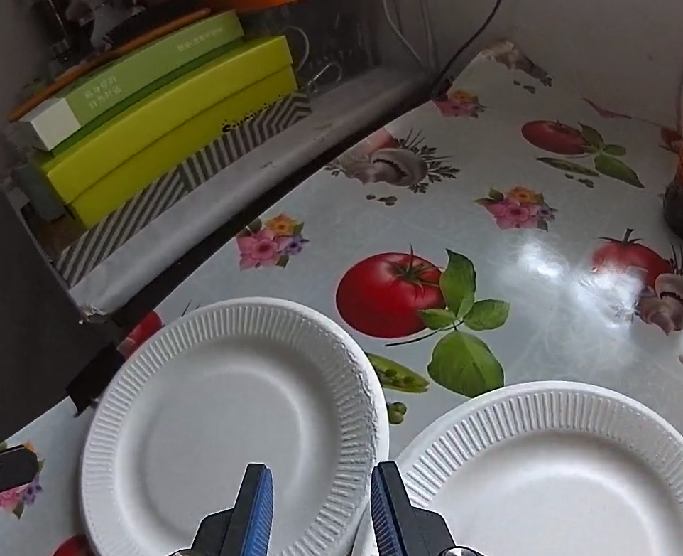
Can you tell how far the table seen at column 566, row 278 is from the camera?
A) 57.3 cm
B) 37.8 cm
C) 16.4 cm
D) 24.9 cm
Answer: D
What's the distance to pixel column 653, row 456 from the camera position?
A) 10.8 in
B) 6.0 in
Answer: B
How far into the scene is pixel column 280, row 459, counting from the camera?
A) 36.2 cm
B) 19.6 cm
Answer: B
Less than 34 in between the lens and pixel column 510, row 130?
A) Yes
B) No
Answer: A
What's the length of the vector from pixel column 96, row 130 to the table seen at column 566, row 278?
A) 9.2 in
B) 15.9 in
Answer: B
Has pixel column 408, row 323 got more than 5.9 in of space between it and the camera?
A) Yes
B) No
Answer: A
